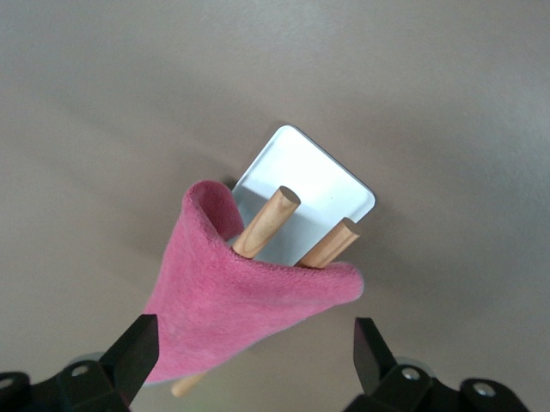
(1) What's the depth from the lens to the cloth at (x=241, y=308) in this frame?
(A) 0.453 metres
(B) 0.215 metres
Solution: (B)
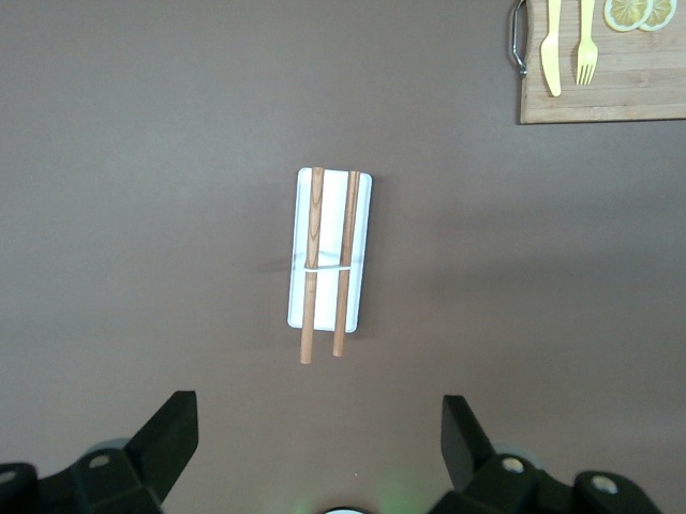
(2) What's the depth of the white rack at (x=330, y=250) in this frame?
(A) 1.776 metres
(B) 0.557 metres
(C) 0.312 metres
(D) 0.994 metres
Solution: (B)
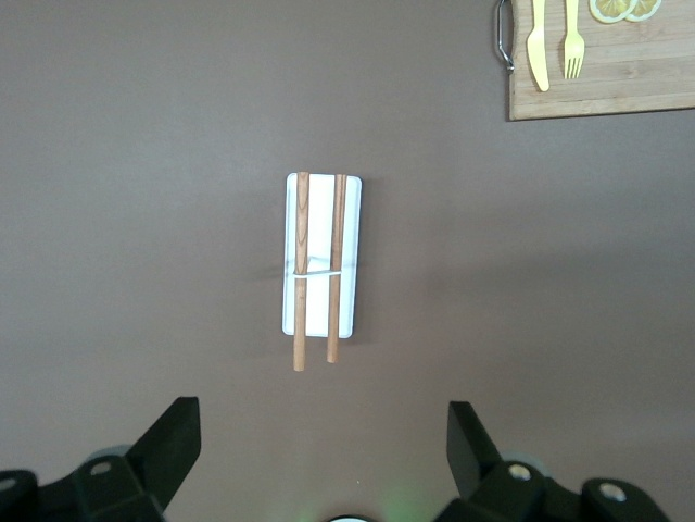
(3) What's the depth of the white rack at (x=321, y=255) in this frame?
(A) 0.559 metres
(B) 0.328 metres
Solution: (A)
